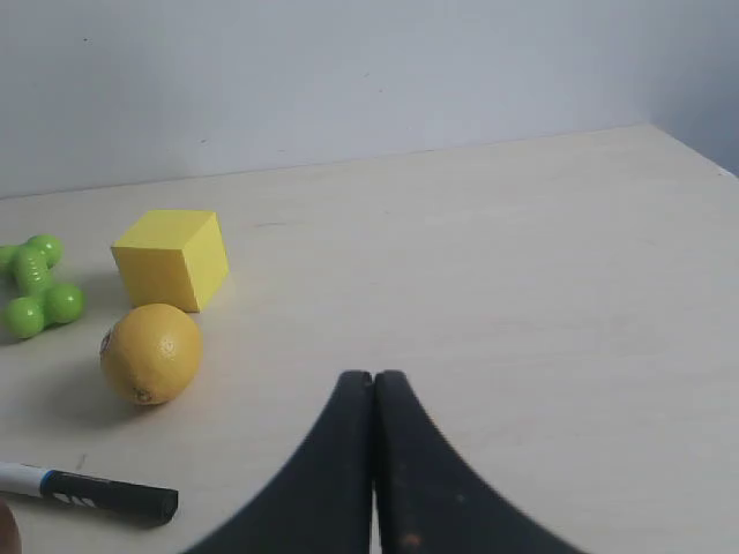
Need the closer of the surface at (216, 89) and the surface at (209, 328) to the camera. Tell me briefly. The surface at (209, 328) is nearer.
Tell me the distance from the viewpoint to the surface at (538, 109). Roughly is fine. Tell me briefly. I'd say 67 cm.
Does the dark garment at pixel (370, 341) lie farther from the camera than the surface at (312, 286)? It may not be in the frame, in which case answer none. none
Give the pixel coordinates of a lemon. It may not be in the frame, in which case answer none. (151, 352)
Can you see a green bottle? nope
